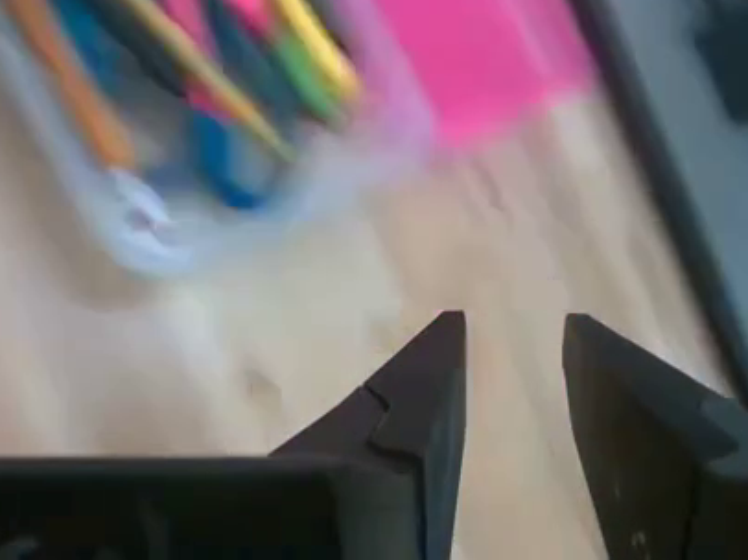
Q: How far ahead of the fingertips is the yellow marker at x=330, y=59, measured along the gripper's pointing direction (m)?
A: ~0.157 m
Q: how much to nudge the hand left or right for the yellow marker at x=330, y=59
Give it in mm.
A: 64 mm left
